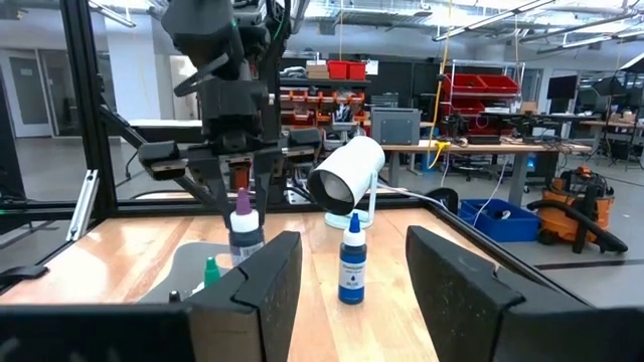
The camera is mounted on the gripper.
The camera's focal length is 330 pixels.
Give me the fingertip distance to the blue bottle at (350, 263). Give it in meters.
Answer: ~0.293m
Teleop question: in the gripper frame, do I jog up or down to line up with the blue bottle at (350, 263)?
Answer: down
